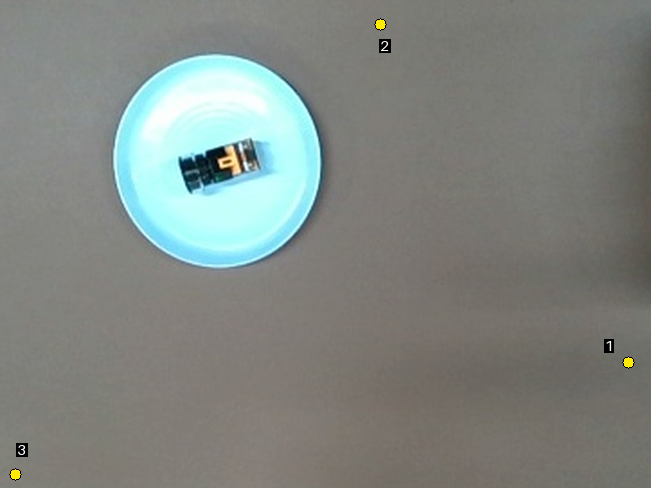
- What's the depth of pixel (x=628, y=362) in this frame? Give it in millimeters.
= 657
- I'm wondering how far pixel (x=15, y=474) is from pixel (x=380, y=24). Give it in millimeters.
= 564
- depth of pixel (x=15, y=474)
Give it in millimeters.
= 685
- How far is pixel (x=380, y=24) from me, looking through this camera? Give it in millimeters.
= 627
